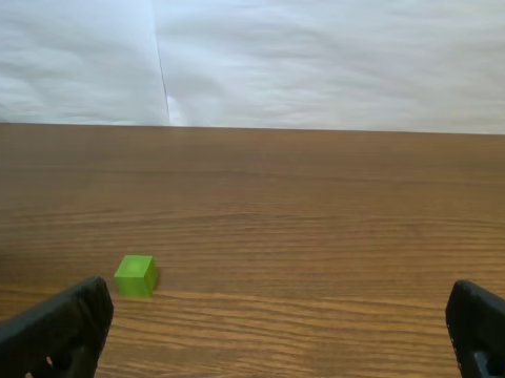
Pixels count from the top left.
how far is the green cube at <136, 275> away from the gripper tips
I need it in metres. 0.234
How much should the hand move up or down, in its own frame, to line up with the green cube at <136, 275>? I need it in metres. down 0.129
